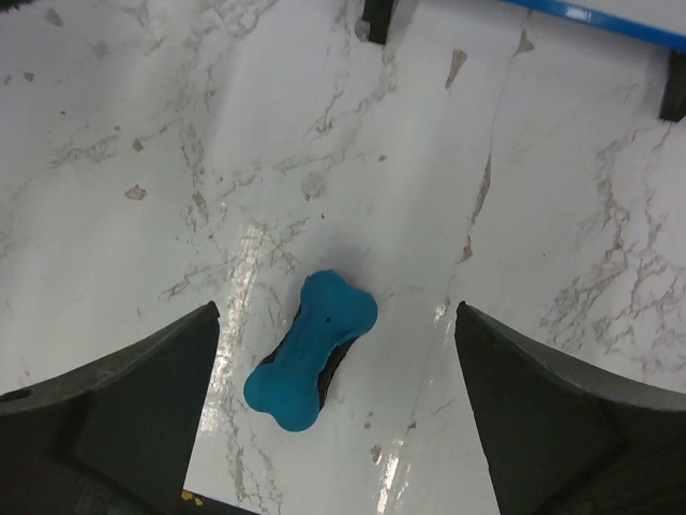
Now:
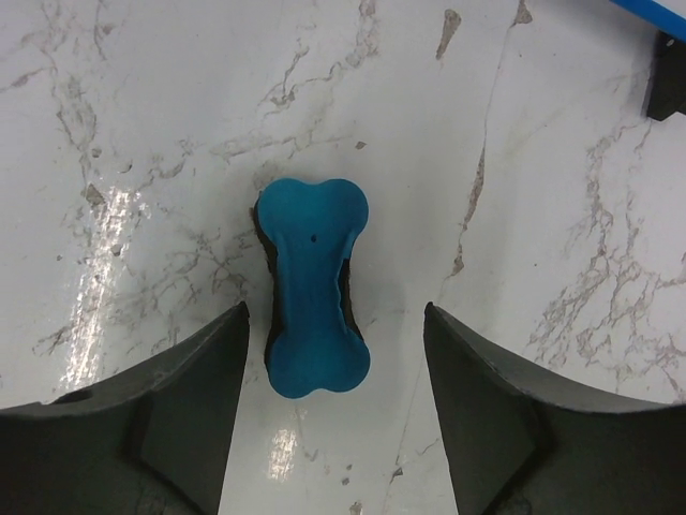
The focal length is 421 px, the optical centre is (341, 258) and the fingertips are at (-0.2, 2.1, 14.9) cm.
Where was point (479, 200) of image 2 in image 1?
[486, 198]
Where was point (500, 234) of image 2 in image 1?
[507, 227]
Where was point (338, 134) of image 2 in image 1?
[364, 151]
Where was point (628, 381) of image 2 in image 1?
[658, 374]
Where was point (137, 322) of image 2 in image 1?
[220, 284]
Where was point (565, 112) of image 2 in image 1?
[571, 121]
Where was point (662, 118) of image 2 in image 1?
[678, 119]
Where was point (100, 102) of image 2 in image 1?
[205, 138]
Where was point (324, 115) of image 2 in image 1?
[354, 137]
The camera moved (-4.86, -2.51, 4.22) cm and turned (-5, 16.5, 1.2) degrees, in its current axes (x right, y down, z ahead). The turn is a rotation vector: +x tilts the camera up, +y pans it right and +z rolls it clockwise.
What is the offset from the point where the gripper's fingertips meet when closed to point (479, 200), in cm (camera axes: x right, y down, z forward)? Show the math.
Same point in image 1: (486, 198)
Lens distortion: small
With the camera's turn undone = (486, 198) rotated by (5, -16.5, -1.2) degrees = (359, 162)
Parallax in x = 359 - 479 = -120 px
Pixels from centre = 359 - 341 = 18 px
Depth = (focal length · move right - pixels from centre · move ahead) / parallax = (421 · (-4.86) - 18 · 4.22) / (-120) = (-2046.06 - 75.96) / (-120) = -2122.02 / (-120) = 17.7 cm
Right of the camera = (x - centre x) · depth / focal length = (479 - 341) · 17.7 / 421 = 5.8 cm
Down from the camera = (y - centre y) · depth / focal length = (200 - 258) · 17.7 / 421 = -2.4 cm
Offset = (right, down, depth) - fingertips = (5.8, -2.4, 17.7) - (-0.2, 2.1, 14.9) = (6.0, -4.5, 2.8) cm
Between the fingers? no
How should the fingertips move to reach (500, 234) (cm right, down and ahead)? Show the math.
Same point in image 1: (507, 227)
Lens distortion: small
With the camera's turn undone = (507, 227) rotated by (5, -16.5, -1.2) degrees = (378, 191)
Parallax in x = 378 - 500 = -122 px
Pixels from centre = 378 - 341 = 37 px
Depth = (focal length · move right - pixels from centre · move ahead) / parallax = (421 · (-4.86) - 37 · 4.22) / (-122) = (-2046.06 - 156.14) / (-122) = -2202.2 / (-122) = 18.1 cm
Right of the camera = (x - centre x) · depth / focal length = (500 - 341) · 18.1 / 421 = 6.8 cm
Down from the camera = (y - centre y) · depth / focal length = (234 - 258) · 18.1 / 421 = -1.0 cm
Offset = (right, down, depth) - fingertips = (6.8, -1.0, 18.1) - (-0.2, 2.1, 14.9) = (7.0, -3.1, 3.2) cm
Between the fingers? no
